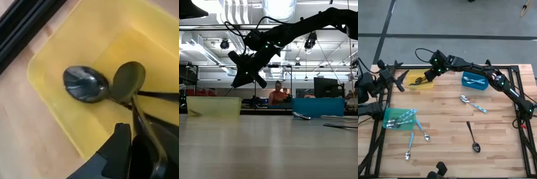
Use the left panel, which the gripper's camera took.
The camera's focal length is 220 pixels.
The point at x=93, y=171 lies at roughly 6.2 cm from the camera.
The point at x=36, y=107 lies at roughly 31.3 cm from the camera.
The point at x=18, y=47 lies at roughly 36.4 cm from the camera.
